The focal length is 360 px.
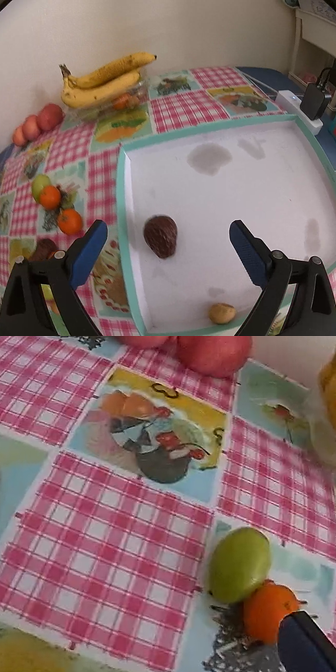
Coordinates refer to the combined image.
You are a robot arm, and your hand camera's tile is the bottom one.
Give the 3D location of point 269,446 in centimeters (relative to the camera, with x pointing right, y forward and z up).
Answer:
(9.8, 33.7, 5.5)

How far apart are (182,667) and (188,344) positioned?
29.1 centimetres

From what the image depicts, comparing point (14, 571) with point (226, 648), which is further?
point (226, 648)

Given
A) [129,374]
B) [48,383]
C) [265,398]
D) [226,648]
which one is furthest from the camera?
[265,398]

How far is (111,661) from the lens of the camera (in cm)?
19.3

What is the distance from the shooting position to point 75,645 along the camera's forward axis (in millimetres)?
191

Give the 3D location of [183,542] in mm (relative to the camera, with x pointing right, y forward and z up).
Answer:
(11, 251, -27)

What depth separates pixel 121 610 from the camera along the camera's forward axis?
0.212 metres

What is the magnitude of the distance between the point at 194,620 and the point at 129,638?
44mm

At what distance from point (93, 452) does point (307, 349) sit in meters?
0.307

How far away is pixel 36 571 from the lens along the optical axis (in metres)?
0.206

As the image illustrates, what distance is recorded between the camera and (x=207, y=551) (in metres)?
0.253

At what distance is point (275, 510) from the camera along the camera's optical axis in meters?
0.290

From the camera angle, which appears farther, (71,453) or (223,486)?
(223,486)

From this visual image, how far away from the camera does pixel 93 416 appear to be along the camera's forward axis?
27.9 cm

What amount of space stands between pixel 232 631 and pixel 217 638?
0.040ft

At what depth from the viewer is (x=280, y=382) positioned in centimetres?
41.5
